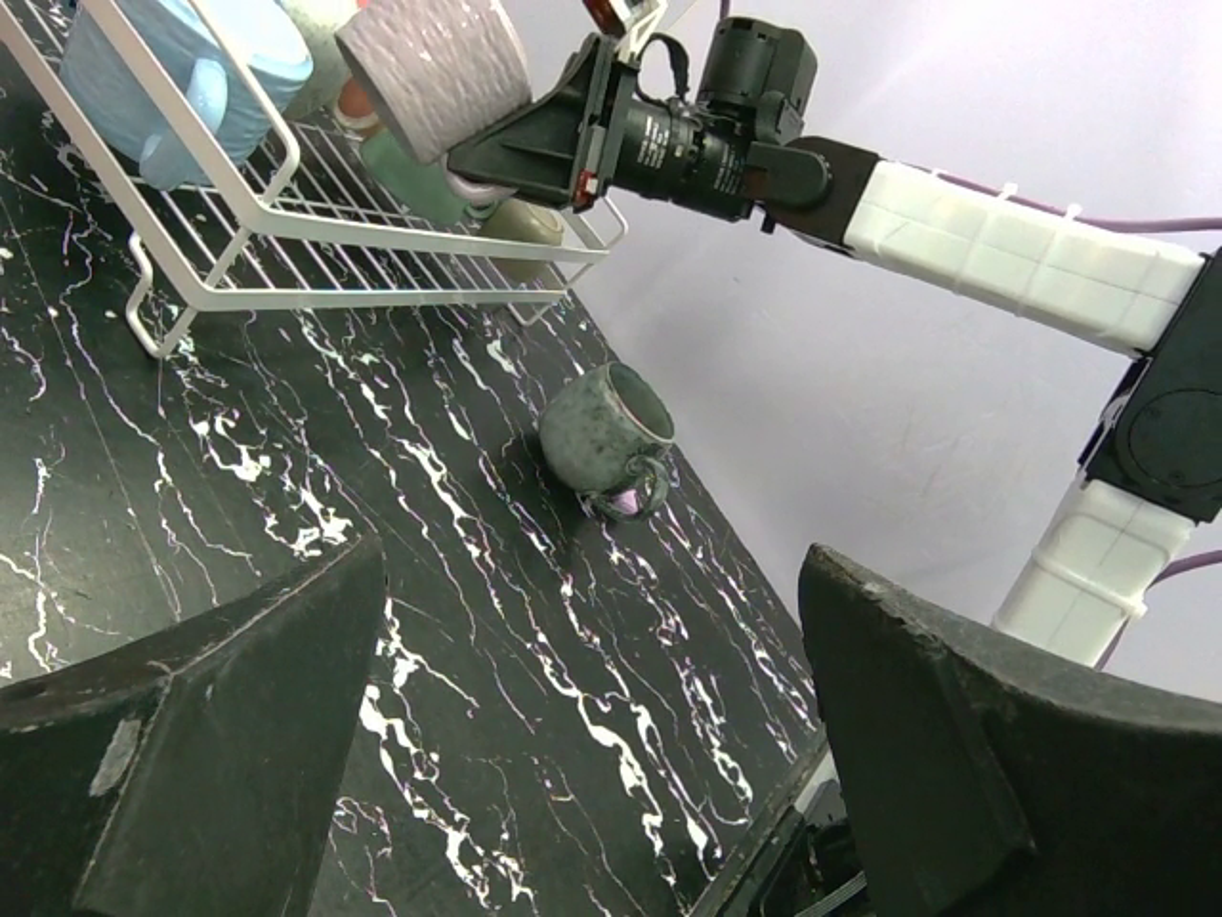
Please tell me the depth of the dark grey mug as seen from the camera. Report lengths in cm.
54.9
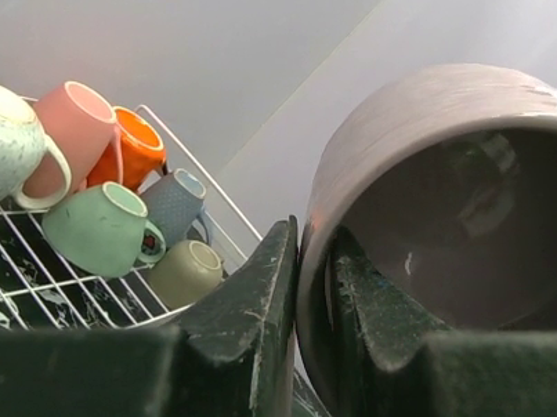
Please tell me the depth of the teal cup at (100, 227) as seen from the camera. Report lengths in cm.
48.3
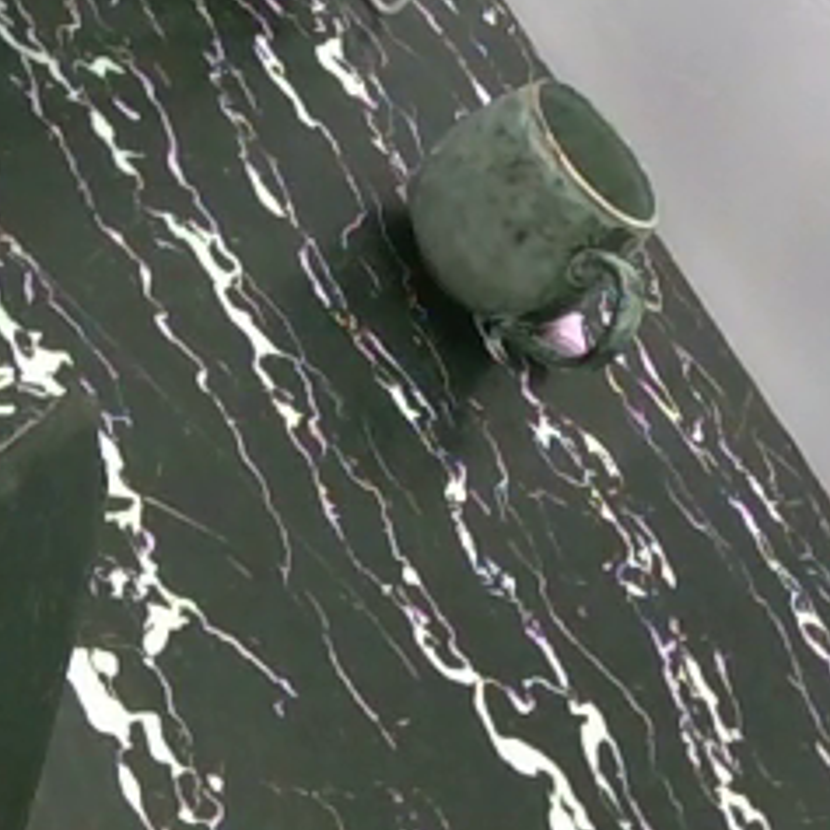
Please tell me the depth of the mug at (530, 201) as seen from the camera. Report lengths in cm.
55.7
